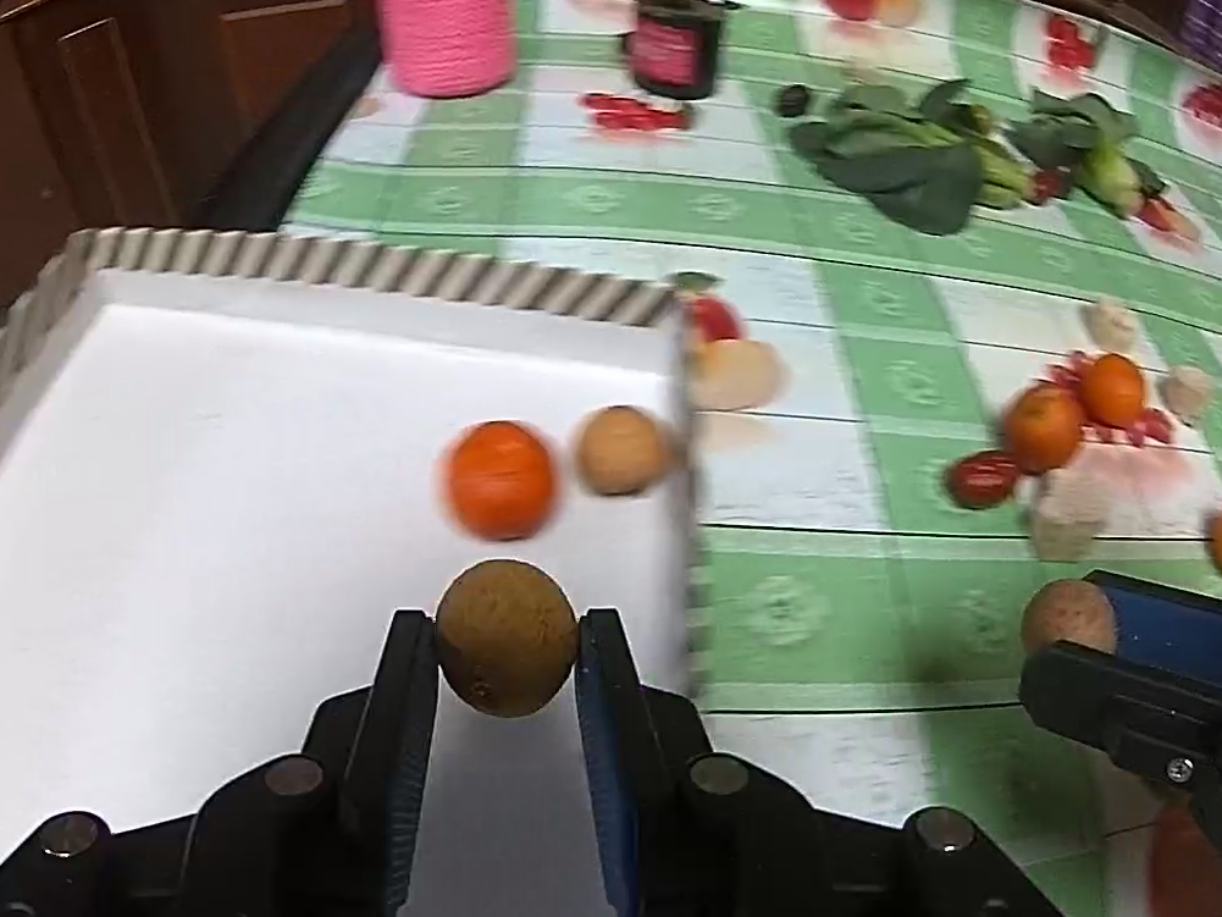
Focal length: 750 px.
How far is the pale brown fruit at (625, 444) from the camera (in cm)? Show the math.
Real size ≈ 2.6 cm
Endpoints: (625, 405), (625, 496)
Size in the image = 496 - 405 = 91 px
Depth = focal length · real size / size in the image = 750 · 2.6 / 91 = 21.4 cm
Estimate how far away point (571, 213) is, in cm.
33.1
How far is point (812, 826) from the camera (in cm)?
6.8
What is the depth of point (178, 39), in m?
1.15
